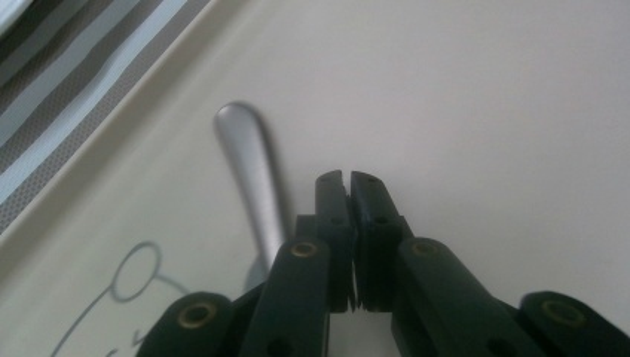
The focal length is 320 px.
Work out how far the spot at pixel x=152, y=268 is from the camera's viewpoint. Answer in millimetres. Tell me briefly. Roughly 115 mm from the viewpoint.
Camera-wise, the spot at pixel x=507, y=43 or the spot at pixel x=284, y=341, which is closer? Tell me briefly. The spot at pixel x=284, y=341 is closer.
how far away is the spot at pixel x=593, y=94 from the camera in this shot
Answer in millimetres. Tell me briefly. Approximately 126 mm.
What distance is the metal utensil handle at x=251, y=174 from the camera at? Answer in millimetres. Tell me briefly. The depth is 123 mm.
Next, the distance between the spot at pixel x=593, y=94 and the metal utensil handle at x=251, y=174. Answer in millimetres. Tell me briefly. The distance is about 137 mm.
